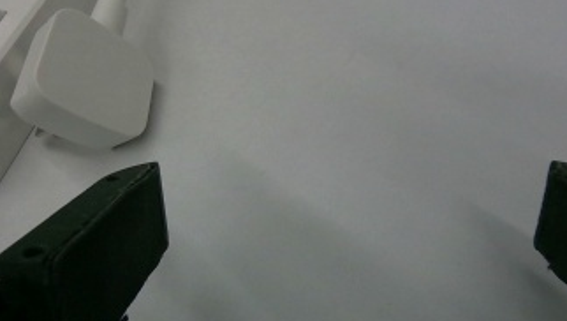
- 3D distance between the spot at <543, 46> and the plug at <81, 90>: 15.9cm
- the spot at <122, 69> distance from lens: 13.2cm
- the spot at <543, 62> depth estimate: 13.0cm
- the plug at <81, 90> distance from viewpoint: 11.8cm
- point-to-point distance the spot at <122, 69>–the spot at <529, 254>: 13.8cm
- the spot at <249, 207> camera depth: 12.1cm
